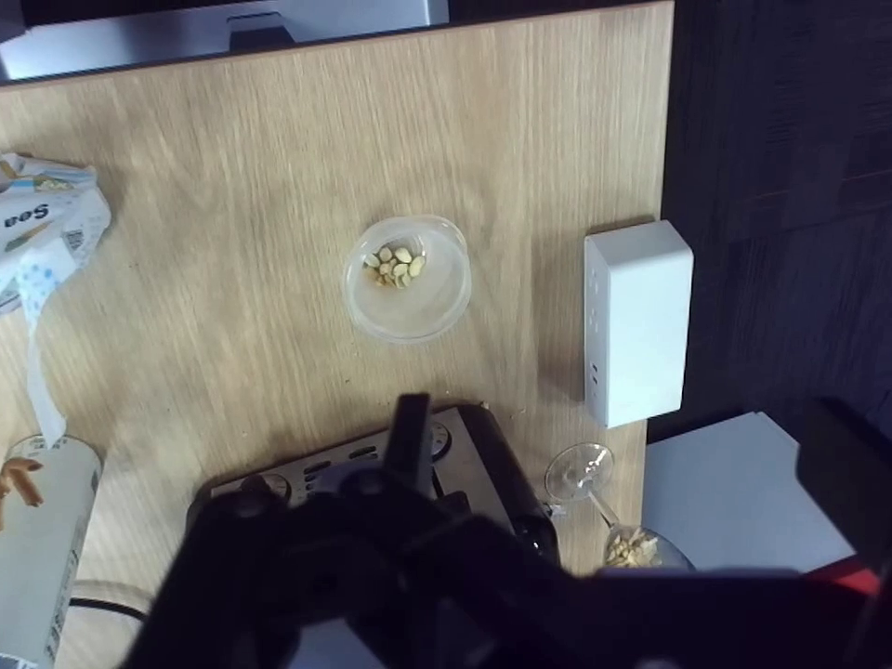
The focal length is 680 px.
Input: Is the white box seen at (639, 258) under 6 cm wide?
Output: no
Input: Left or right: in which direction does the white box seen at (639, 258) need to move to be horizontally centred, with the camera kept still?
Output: left
